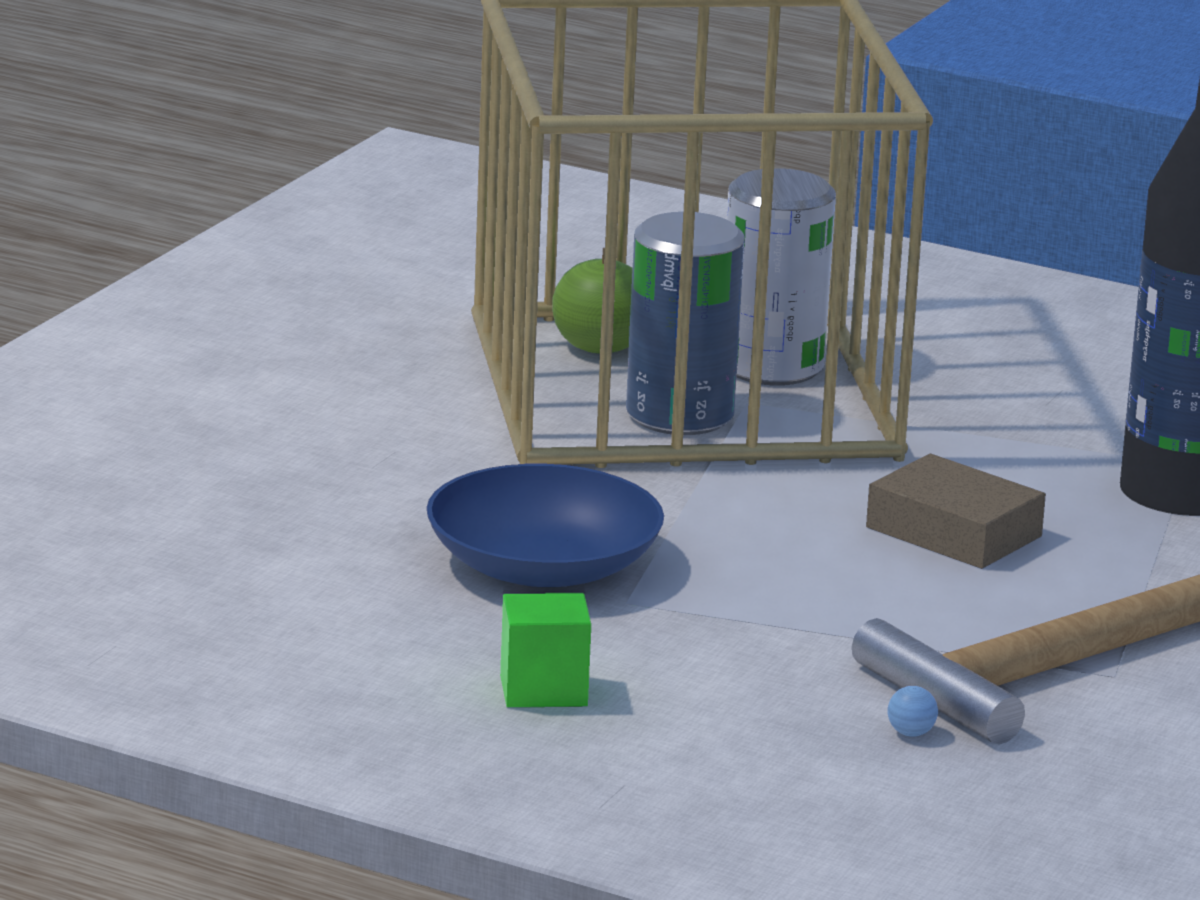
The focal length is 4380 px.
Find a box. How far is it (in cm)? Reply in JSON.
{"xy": [955, 510], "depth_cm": 248.3}
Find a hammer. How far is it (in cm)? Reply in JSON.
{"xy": [1019, 654], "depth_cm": 233.7}
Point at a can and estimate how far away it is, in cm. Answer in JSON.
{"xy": [787, 272], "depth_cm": 268.0}
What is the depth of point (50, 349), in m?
2.721
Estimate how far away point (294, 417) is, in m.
2.639
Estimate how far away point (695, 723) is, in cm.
229.2
